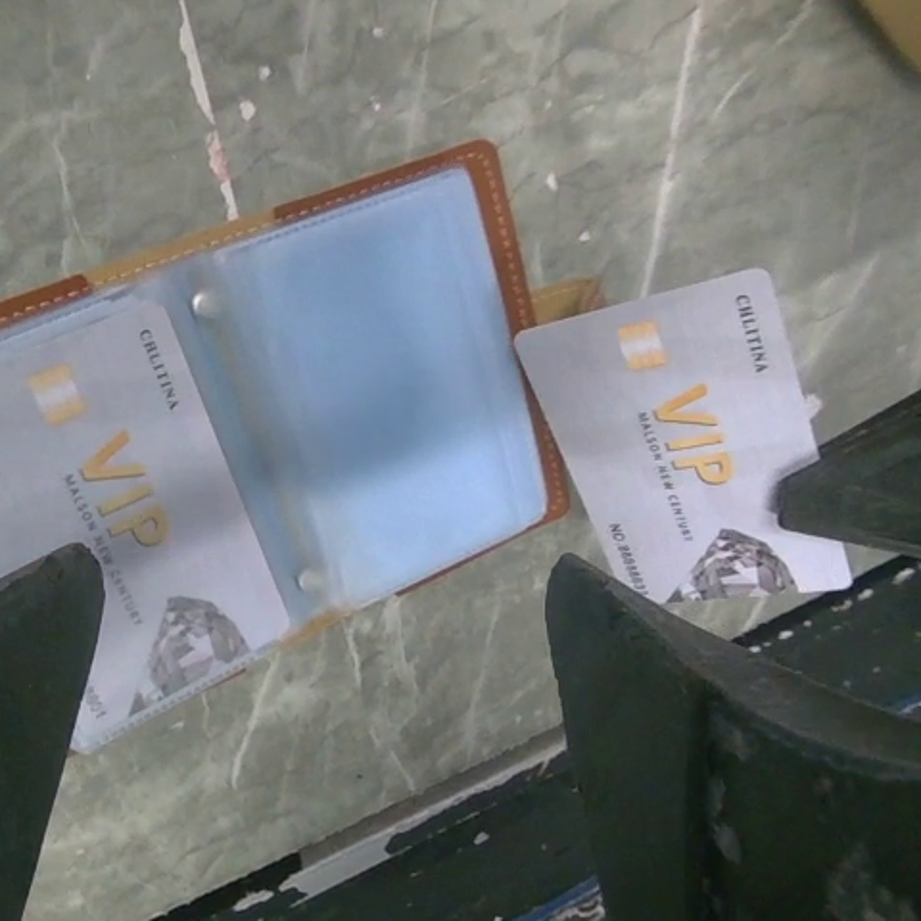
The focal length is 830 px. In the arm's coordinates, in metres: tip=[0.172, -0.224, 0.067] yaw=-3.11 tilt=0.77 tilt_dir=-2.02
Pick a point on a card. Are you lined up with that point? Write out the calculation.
Card: at (100, 499)
Spot straight below the gripper: (243, 498)
Gap right in the image ≈ -0.032 m
Gap up in the image ≈ 0.003 m
Image right, in the arm's axes = (cos(yaw), sin(yaw)) = (cos(-3.11), sin(-3.11)) = (-1.000, -0.032)
Image up, in the arm's axes = (-sin(yaw), cos(yaw)) = (0.032, -1.000)
Move = gap right × image right + gap up × image up = -0.032 × (-1.000, -0.032) + 0.003 × (0.032, -1.000) = (0.032, -0.002) m
Goal = tip + move = (0.172, -0.224) + (0.032, -0.002) = (0.204, -0.226) m
Distance to move = √(0.032² + (-0.002)²) = 0.032 m
Lined up (within 0.02 m)? 0.032 ≥ 0.02, so no
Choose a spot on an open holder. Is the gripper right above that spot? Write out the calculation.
Open holder: at (388, 346)
Spot straight below the gripper: (243, 498)
Gap right in the image ≈ 0.035 m
Gap up in the image ≈ 0.035 m
Image right, in the arm's axes = (cos(yaw), sin(yaw)) = (cos(-3.11), sin(-3.11)) = (-1.000, -0.032)
Image up, in the arm's axes = (-sin(yaw), cos(yaw)) = (0.032, -1.000)
Move = gap right × image right + gap up × image up = 0.035 × (-1.000, -0.032) + 0.035 × (0.032, -1.000) = (-0.034, -0.036) m
Goal = tip + move = (0.172, -0.224) + (-0.034, -0.036) = (0.138, -0.260) m
Distance to move = √((-0.034)² + (-0.036)²) = 0.050 m
Lined up (within 0.02 m)? 0.050 ≥ 0.02, so no
